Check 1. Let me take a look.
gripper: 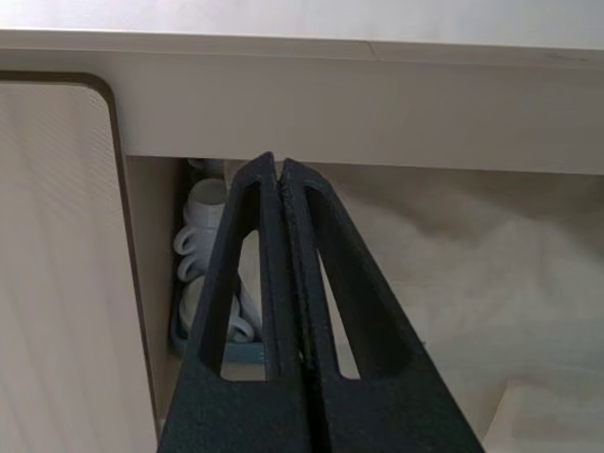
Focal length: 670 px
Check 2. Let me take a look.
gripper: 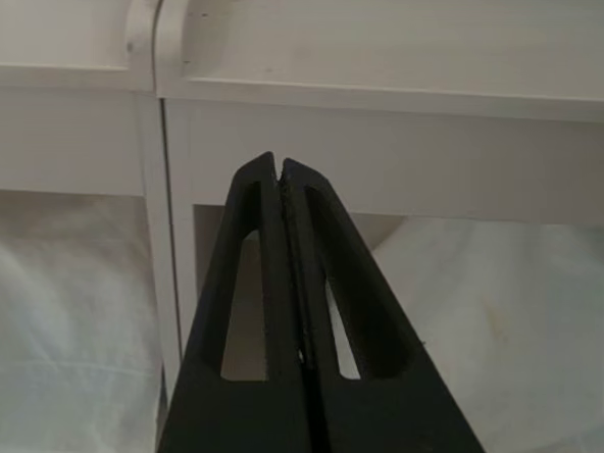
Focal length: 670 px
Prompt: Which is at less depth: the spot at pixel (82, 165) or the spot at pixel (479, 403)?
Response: the spot at pixel (82, 165)

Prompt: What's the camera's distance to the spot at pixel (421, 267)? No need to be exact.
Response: 25 inches

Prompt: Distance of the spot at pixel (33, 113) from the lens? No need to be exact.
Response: 15 inches

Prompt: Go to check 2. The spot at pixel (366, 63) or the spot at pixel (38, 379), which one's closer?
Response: the spot at pixel (366, 63)

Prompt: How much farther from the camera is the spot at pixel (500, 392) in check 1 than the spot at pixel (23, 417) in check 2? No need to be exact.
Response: 4 inches

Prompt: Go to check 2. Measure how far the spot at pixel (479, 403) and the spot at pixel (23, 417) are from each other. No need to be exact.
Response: 19 inches

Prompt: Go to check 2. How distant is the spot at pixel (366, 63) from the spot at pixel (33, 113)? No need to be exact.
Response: 8 inches

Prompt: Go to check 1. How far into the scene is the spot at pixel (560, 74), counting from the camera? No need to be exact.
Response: 18 inches

